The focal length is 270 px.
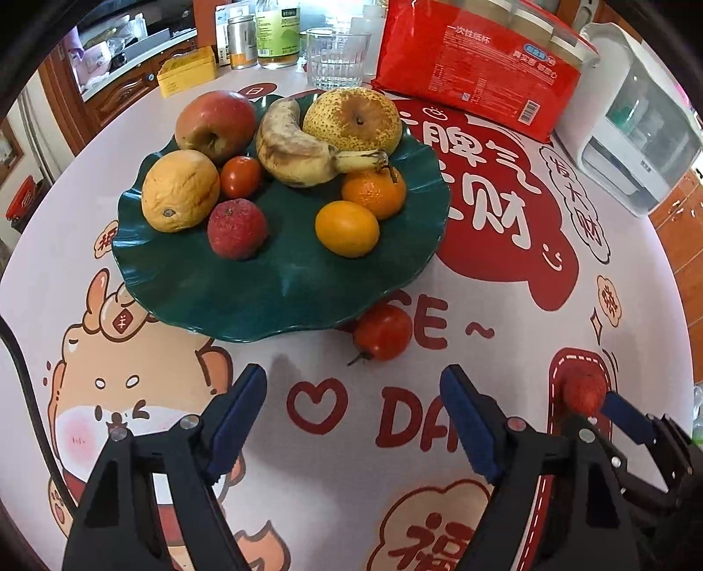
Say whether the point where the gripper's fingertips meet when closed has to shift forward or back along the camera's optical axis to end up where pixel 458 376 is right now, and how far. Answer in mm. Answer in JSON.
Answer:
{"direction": "back", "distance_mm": 32}

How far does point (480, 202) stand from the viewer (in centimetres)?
20.1

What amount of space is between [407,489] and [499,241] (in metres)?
0.182

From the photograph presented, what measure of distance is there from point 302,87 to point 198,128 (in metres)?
0.215

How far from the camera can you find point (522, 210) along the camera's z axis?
0.206 m

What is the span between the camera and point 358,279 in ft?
0.447

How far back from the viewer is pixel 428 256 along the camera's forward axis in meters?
0.137

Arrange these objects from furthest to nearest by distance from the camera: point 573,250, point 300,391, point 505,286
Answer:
1. point 573,250
2. point 505,286
3. point 300,391

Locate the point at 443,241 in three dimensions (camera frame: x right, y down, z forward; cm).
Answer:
(6.4, -3.9, 17.7)

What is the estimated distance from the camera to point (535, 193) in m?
0.224

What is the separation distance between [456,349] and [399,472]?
0.247 ft

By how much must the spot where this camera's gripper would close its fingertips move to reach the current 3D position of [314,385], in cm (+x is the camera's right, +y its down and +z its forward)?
(-1.8, 0.9, 0.0)

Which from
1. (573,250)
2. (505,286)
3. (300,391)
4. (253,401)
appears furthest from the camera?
(573,250)

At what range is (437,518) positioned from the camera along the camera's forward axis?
0.103m

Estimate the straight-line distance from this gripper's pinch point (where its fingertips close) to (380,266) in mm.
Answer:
55

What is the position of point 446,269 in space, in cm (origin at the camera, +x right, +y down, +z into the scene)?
(6.3, -1.8, 16.7)

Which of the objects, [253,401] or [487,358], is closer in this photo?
[253,401]

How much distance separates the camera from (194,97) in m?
0.266

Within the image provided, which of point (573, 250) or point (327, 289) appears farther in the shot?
point (573, 250)

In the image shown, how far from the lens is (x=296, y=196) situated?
17.2cm

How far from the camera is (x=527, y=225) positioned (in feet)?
0.650

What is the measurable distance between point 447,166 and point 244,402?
241 mm

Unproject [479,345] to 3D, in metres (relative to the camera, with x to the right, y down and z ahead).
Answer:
(0.077, 0.028, 0.147)

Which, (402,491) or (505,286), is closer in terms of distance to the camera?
(402,491)

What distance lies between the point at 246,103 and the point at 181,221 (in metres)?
0.106

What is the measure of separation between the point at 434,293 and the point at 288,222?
0.101 m

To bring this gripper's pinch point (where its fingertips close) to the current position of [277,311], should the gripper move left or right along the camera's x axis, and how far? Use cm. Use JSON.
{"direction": "left", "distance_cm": 3.3}
